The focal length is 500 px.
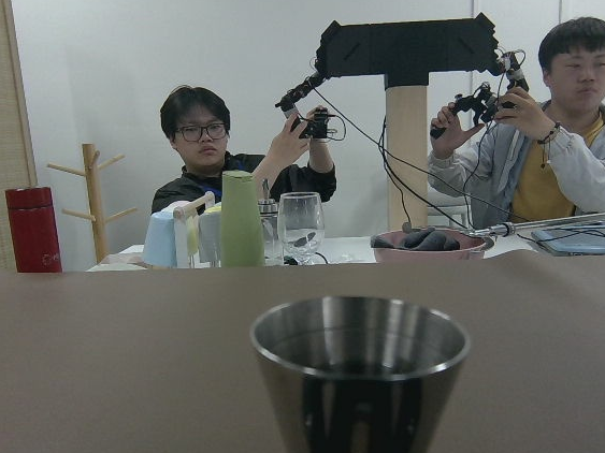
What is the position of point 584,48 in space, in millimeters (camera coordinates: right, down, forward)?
(775, -490, 1373)

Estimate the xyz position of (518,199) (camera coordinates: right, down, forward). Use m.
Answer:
(0.695, -0.088, 1.603)

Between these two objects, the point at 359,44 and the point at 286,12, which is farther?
the point at 286,12

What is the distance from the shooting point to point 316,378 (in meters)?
0.143

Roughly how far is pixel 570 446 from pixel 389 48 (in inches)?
43.04

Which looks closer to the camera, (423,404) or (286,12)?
(423,404)

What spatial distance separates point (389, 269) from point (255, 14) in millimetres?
2094

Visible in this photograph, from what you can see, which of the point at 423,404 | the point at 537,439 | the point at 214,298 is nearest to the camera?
the point at 423,404

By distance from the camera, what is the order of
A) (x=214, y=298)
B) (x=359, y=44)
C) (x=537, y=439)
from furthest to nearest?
1. (x=359, y=44)
2. (x=214, y=298)
3. (x=537, y=439)

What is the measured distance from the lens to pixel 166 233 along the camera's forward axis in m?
0.838

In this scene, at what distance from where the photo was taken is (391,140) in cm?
127.6

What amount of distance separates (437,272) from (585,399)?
322mm

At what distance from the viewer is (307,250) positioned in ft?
2.603

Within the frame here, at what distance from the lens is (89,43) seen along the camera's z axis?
246.5cm

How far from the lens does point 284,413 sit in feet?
0.527

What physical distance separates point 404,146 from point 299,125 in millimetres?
296

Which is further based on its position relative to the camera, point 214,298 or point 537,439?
point 214,298

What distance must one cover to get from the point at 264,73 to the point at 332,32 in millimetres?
1315

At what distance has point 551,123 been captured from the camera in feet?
4.123

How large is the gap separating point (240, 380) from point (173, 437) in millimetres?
79

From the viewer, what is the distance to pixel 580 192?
128.9 centimetres

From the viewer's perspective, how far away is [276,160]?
4.563ft

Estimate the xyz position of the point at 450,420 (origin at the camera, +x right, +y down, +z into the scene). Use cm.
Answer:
(9.5, 12.4, 31.7)
